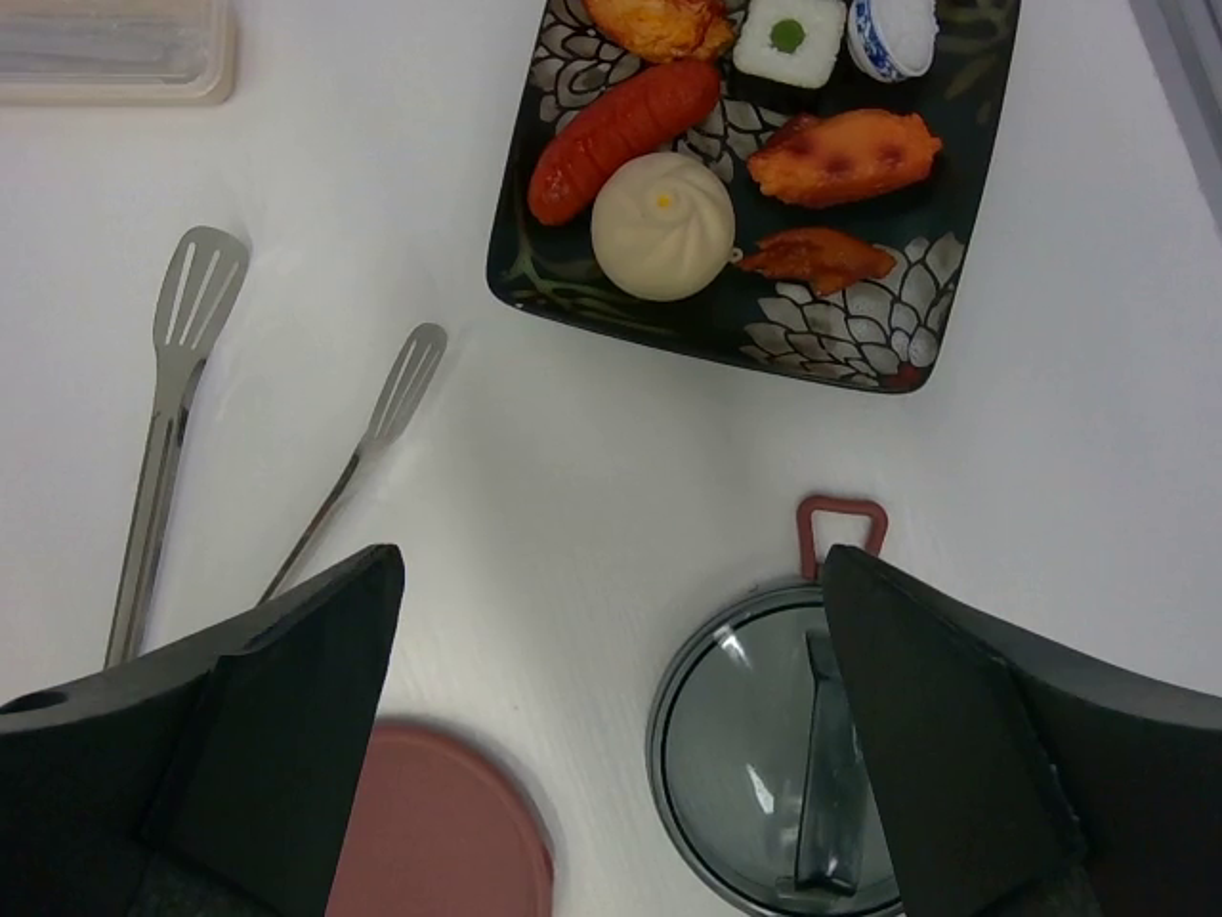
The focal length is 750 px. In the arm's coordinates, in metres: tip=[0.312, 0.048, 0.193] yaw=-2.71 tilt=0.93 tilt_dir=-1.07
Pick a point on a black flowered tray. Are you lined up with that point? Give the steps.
Black flowered tray: at (871, 335)
Where the gripper would land if it went straight down: (653, 534)
Error right in the image ≈ 0.093 m
Error up in the image ≈ 0.083 m
Image right, in the arm's axes = (cos(yaw), sin(yaw)) = (cos(-2.71), sin(-2.71)) = (-0.908, -0.418)
Image up, in the arm's axes = (-sin(yaw), cos(yaw)) = (0.418, -0.908)
Move = error right × image right + error up × image up = 0.093 × (-0.908, -0.418) + 0.083 × (0.418, -0.908) = (-0.050, -0.114) m
New position = tip + move = (0.312, 0.048) + (-0.050, -0.114) = (0.262, -0.066) m
Length of the move = √((-0.050)² + (-0.114)²) = 0.124 m
Lined up (within 0.02 m)? 0.124 ≥ 0.02, so no
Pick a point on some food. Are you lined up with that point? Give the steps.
Food: at (663, 100)
Where the gripper would land if it went straight down: (653, 534)
Error right in the image ≈ 0.008 m
Error up in the image ≈ 0.178 m
Image right, in the arm's axes = (cos(yaw), sin(yaw)) = (cos(-2.71), sin(-2.71)) = (-0.908, -0.418)
Image up, in the arm's axes = (-sin(yaw), cos(yaw)) = (0.418, -0.908)
Move = error right × image right + error up × image up = 0.008 × (-0.908, -0.418) + 0.178 × (0.418, -0.908) = (0.067, -0.165) m
New position = tip + move = (0.312, 0.048) + (0.067, -0.165) = (0.379, -0.117) m
Length of the move = √(0.067² + (-0.165)²) = 0.178 m
Lined up (within 0.02 m)? 0.178 ≥ 0.02, so no
